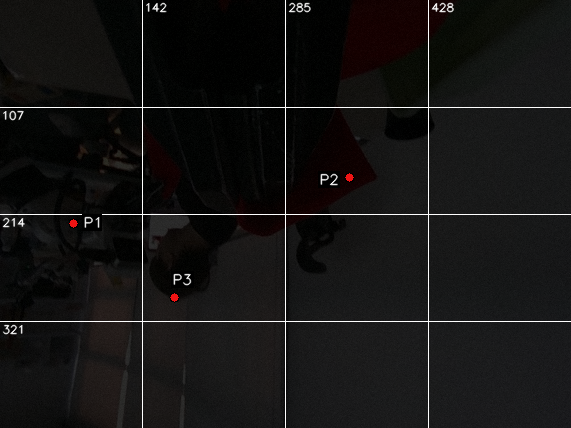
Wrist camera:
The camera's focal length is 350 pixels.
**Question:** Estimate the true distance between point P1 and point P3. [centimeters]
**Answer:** 68.8 cm.

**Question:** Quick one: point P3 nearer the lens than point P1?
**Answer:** No.

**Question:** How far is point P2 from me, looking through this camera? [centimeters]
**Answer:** 9.2 cm.

